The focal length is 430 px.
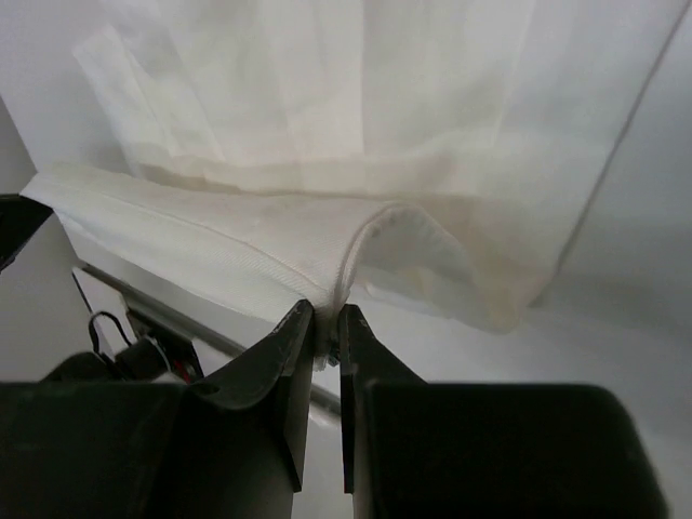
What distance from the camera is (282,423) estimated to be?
7.0 centimetres

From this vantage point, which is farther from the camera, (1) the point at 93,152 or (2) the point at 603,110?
(1) the point at 93,152

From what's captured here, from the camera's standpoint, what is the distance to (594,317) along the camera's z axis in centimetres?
20.2

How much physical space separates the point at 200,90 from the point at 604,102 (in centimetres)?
25.3

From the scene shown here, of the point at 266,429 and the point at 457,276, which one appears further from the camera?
the point at 457,276

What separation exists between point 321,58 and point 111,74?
0.238 metres

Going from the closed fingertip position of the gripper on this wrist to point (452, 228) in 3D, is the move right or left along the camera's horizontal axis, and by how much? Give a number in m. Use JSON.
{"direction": "right", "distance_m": 0.062}

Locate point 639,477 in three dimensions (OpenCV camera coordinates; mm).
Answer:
(21, 15, 30)

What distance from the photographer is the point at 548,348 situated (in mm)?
226

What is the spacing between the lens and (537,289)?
0.214 m

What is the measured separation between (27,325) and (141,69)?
592 millimetres

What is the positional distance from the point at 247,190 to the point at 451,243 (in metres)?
0.166

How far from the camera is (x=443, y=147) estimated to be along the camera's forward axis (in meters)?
0.205

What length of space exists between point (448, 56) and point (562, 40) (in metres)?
0.046

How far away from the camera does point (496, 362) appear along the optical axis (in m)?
0.252

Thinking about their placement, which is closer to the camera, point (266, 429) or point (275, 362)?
point (266, 429)

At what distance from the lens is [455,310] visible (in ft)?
0.815

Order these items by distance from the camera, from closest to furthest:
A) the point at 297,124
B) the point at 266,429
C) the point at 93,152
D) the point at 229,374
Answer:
the point at 266,429 < the point at 229,374 < the point at 297,124 < the point at 93,152

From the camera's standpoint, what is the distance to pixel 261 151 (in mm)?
289

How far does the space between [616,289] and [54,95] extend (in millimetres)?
549

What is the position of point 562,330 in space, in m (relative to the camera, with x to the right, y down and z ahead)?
(0.111, 0.033, 0.215)

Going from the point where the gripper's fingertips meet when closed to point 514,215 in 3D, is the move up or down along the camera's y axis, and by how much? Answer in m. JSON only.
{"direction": "up", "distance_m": 0.041}

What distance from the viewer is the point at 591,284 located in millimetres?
195

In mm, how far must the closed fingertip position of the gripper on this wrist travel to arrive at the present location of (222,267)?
59

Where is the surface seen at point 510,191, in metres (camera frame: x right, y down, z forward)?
(0.076, -0.034, 0.196)

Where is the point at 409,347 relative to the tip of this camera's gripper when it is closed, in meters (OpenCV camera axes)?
(0.049, 0.039, 0.140)

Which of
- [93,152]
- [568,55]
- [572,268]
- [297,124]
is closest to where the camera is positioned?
[568,55]
